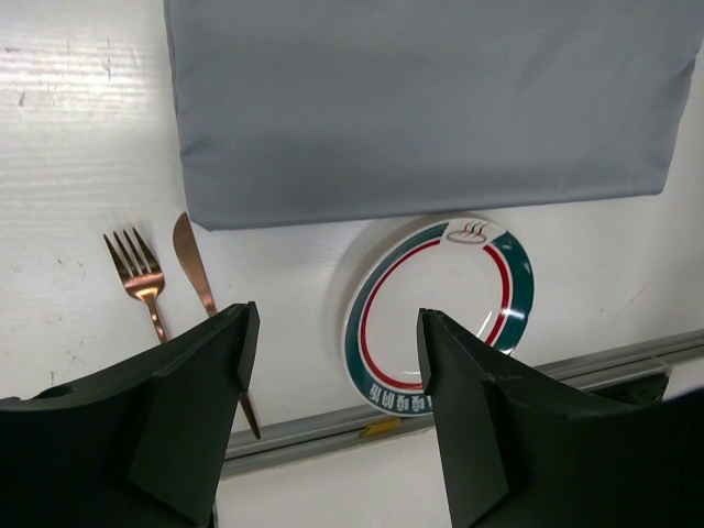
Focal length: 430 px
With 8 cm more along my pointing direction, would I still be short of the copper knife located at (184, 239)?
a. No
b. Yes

b

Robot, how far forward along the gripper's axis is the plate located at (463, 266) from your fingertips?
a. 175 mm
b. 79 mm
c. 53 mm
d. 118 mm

a

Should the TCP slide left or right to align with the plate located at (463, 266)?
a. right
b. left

a

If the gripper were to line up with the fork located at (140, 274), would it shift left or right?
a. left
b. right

a

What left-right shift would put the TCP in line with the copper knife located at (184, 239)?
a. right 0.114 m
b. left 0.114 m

b

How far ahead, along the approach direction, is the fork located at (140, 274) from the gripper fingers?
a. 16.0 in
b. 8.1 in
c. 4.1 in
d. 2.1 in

c

